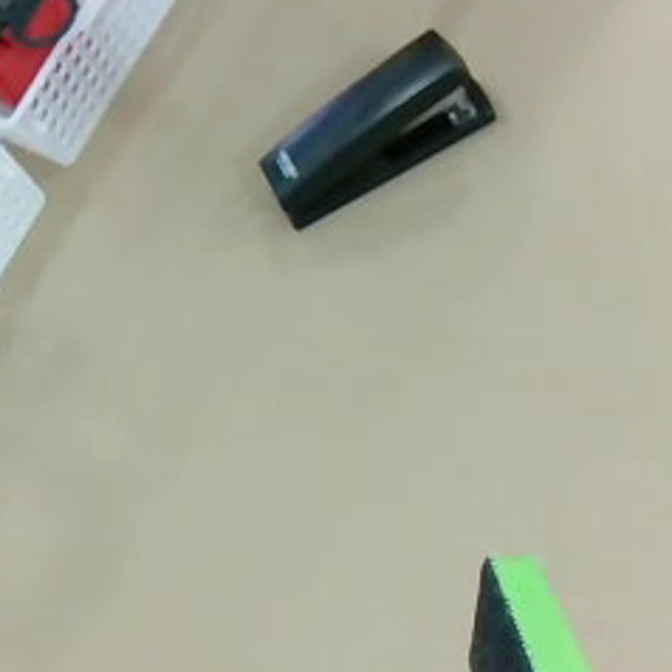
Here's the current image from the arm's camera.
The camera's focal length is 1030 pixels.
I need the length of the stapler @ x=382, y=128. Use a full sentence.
The real-world length of the stapler @ x=382, y=128 comes to approximately 110 millimeters.
